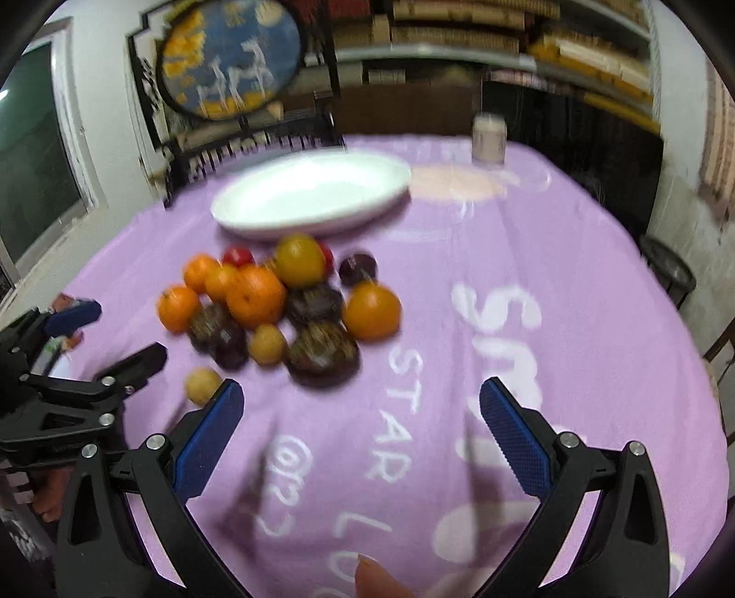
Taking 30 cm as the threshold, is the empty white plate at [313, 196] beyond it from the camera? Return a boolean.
true
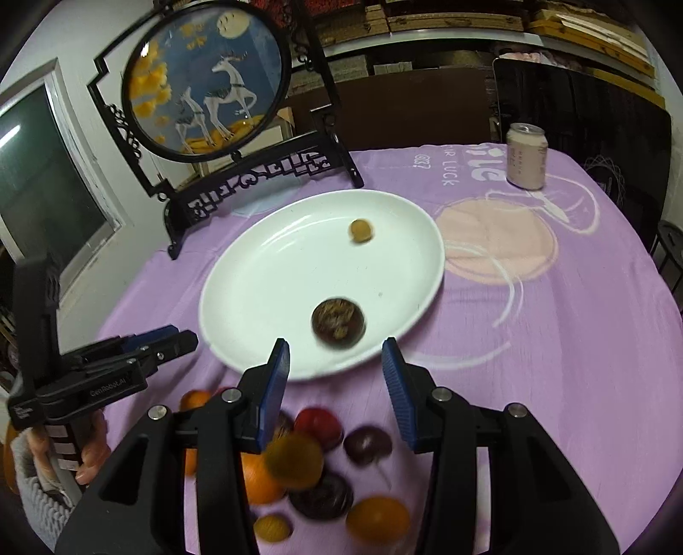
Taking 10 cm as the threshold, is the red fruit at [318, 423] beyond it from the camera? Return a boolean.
true
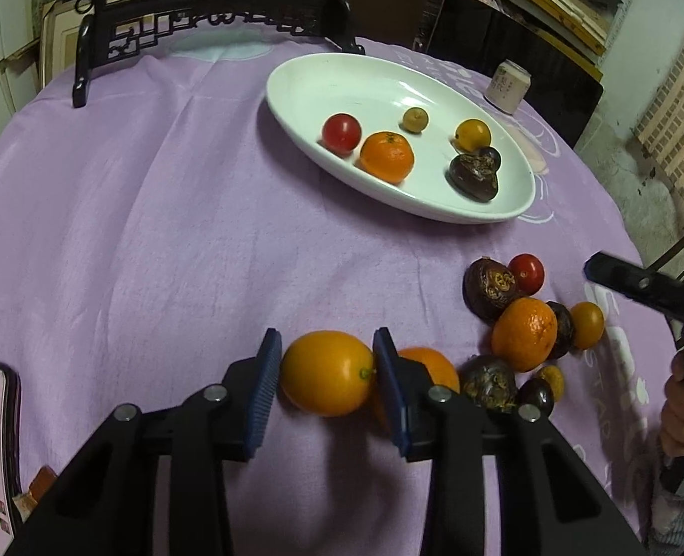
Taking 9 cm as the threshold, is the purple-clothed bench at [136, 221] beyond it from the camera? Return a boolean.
true
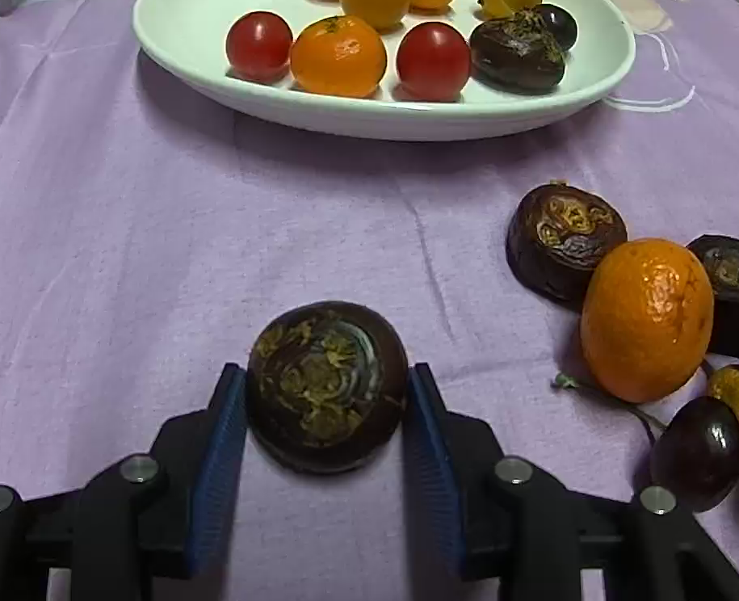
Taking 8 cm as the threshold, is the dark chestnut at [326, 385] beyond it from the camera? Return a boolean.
true
